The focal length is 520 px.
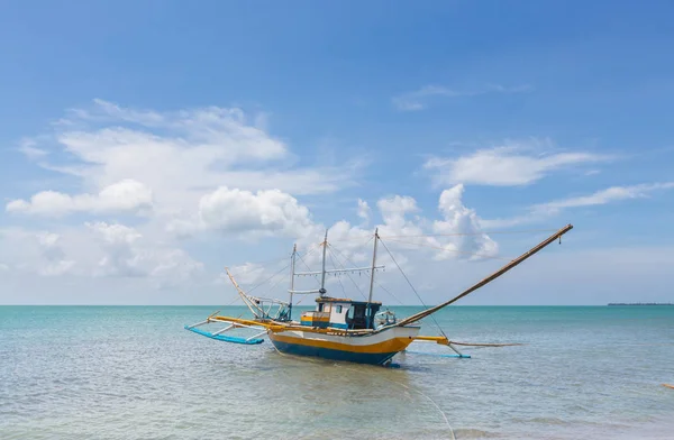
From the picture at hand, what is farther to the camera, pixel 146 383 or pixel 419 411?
pixel 146 383

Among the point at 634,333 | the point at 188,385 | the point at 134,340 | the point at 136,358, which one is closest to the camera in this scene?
the point at 188,385

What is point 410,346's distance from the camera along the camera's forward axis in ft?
146

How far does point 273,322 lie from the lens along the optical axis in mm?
38969

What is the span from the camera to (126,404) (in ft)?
70.6

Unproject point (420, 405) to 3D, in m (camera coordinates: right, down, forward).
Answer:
(3.45, 7.67, 21.31)

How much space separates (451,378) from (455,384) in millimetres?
1824

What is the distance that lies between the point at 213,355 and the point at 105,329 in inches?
1849

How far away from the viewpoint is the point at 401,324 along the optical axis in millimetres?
29859

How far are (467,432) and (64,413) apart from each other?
1514 cm

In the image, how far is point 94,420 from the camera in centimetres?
1884

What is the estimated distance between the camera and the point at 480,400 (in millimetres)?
22672

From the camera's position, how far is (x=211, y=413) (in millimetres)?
19719

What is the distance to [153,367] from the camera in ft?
108

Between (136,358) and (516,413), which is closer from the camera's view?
(516,413)

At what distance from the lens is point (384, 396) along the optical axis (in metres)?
22.9

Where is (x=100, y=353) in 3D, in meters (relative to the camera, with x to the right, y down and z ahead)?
(-19.35, 10.89, 42.28)

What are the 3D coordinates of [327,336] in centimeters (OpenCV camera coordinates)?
(-60, 734, 3262)

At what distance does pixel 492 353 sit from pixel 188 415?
29653mm

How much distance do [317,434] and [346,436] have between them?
95cm

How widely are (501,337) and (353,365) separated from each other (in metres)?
39.1

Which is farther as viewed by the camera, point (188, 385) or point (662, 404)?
point (188, 385)

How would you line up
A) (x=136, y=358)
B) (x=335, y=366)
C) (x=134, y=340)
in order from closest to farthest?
(x=335, y=366) → (x=136, y=358) → (x=134, y=340)
